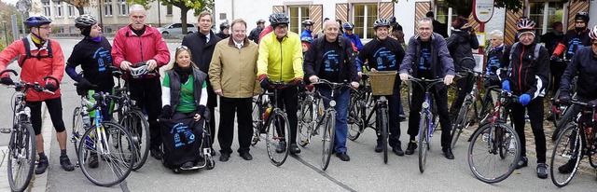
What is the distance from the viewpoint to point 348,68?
651cm

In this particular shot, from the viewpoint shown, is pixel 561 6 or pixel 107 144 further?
pixel 561 6

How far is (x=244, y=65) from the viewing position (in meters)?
6.27

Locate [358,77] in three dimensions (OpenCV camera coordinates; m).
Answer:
(0.77, -0.23, 6.72)

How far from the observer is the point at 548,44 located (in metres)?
11.8

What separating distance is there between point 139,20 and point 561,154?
16.4ft

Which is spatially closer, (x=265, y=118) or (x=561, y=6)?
(x=265, y=118)

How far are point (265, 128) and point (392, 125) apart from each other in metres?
1.66

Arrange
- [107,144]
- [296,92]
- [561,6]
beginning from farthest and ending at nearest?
[561,6]
[296,92]
[107,144]

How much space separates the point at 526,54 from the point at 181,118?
393 centimetres

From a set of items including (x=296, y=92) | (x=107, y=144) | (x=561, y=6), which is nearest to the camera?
(x=107, y=144)

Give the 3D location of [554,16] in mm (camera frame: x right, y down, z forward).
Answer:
(7561, -2355, 15531)

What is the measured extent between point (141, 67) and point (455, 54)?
4957mm

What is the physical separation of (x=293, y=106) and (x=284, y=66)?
1.69ft

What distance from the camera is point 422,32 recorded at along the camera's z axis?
632 cm

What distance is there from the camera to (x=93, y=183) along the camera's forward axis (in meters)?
5.48

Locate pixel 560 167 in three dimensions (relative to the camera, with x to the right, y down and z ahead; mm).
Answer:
(2899, 791, 5828)

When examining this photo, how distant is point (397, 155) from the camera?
22.4ft

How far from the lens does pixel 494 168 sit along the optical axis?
6062 mm

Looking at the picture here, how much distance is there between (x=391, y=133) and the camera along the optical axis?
6934mm

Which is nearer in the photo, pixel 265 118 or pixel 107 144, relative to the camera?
pixel 107 144

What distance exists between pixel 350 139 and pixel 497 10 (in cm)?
1069

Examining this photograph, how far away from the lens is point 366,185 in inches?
221
